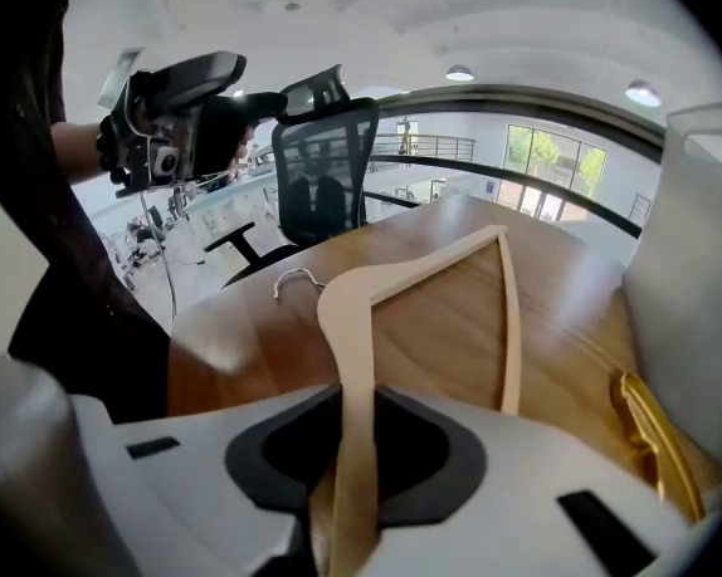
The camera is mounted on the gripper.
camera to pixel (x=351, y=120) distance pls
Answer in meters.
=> Approximately 0.493 m.
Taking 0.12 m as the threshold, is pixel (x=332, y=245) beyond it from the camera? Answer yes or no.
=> Yes.
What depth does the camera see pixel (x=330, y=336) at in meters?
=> Approximately 0.132 m.
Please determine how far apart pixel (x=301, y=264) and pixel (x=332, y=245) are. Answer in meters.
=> Approximately 0.052 m.
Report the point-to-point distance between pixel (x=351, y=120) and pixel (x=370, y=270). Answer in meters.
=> Approximately 0.624 m.
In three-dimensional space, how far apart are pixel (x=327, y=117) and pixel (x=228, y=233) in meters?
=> Approximately 0.571 m.
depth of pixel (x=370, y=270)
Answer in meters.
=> Approximately 0.169 m.
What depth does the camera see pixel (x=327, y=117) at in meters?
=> Approximately 0.519 m.
